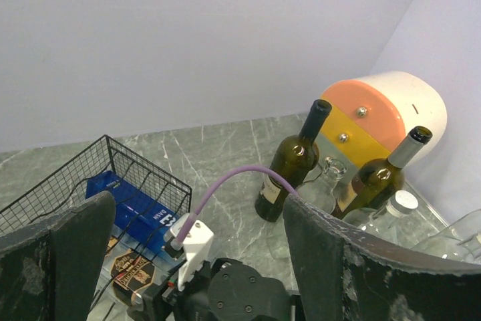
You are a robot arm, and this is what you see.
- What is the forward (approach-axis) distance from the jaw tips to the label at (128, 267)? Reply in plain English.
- Projected onto the approach axis, the distance from the fingertips to the label at (128, 267) comes to 0.068 metres.
